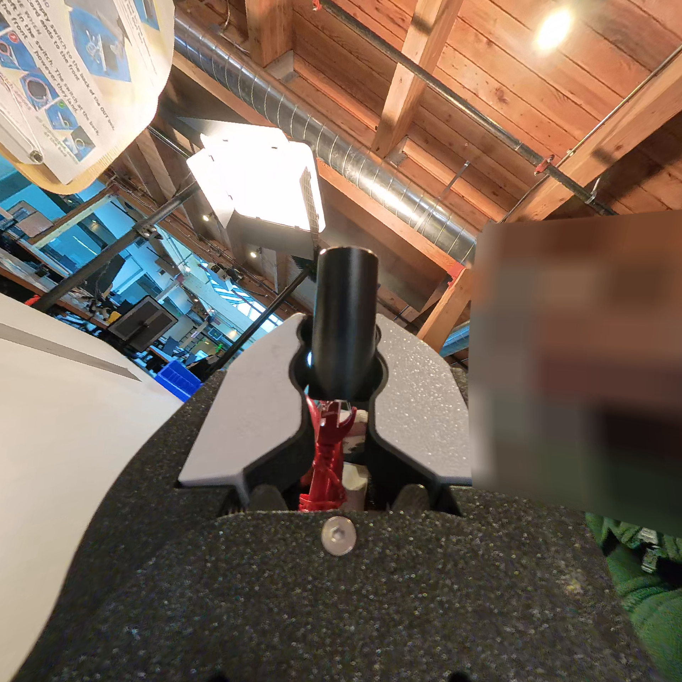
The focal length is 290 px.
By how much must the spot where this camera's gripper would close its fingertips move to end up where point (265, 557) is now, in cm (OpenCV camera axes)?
(-1.2, 4.5, -9.7)

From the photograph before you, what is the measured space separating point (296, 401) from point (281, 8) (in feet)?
10.844

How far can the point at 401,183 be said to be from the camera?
200.3 centimetres

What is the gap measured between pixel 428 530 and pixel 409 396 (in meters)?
0.038

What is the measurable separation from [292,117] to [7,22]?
2.212m

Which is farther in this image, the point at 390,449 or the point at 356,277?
the point at 356,277

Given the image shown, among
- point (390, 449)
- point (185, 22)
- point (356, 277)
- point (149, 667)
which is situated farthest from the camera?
point (185, 22)

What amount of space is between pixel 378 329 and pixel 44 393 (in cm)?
30.6

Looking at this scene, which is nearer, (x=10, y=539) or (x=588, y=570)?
(x=588, y=570)

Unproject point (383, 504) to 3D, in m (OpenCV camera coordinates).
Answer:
(0.028, 0.107, 0.188)

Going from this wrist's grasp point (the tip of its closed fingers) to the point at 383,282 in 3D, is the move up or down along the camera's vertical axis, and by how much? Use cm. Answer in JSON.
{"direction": "up", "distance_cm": 50.6}

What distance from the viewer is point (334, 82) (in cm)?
248.7

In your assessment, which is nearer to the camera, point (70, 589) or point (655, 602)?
point (70, 589)

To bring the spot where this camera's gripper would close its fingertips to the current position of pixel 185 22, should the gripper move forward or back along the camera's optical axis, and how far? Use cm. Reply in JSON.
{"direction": "forward", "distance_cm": 190.7}

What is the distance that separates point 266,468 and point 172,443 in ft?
0.080

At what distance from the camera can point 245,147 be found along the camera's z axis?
60.0cm

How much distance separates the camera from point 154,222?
0.668m

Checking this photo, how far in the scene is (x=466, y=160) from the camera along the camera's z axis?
2.334 meters

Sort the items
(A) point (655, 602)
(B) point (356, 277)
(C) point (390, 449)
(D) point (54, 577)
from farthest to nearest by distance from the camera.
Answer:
(A) point (655, 602), (D) point (54, 577), (B) point (356, 277), (C) point (390, 449)

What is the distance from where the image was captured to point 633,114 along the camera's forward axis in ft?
4.543

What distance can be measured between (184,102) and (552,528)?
13.993ft

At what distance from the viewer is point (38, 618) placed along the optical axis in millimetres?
99

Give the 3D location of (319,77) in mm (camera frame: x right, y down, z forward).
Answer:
(-193, -2328, 2529)

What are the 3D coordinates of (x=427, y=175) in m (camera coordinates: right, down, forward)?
(0.780, -1.492, 2.582)

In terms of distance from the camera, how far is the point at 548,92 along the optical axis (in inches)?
69.65

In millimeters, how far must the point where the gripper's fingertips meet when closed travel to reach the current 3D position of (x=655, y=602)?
276

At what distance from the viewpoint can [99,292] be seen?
8.112 feet
